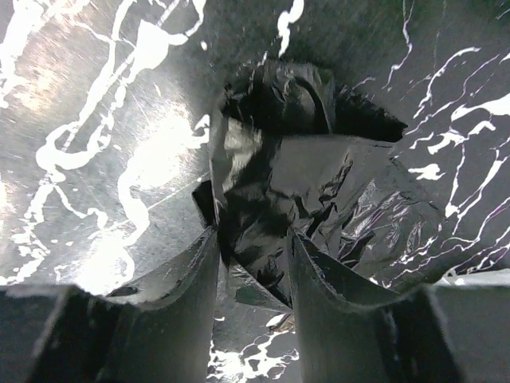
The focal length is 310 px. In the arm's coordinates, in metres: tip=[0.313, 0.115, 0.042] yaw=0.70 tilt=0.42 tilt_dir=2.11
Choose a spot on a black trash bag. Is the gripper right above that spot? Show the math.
Black trash bag: pixel (300, 147)
Where the gripper would land: (254, 235)
Gap right in the image ~ 0.020 m
Gap up in the image ~ 0.044 m
Image right, in the arm's axes = (cos(yaw), sin(yaw)) = (cos(0.70), sin(0.70)) = (0.765, 0.644)
Image up, in the arm's axes = (-sin(yaw), cos(yaw)) = (-0.644, 0.765)
Move = gap right * image right + gap up * image up = 0.020 * (0.765, 0.644) + 0.044 * (-0.644, 0.765) = (-0.013, 0.047) m
Target = tip + move = (0.313, 0.115) + (-0.013, 0.047) = (0.300, 0.162) m
Distance to move = sqrt((-0.013)**2 + 0.047**2) = 0.049 m
Lined up (within 0.02 m)? 0.049 >= 0.02, so no
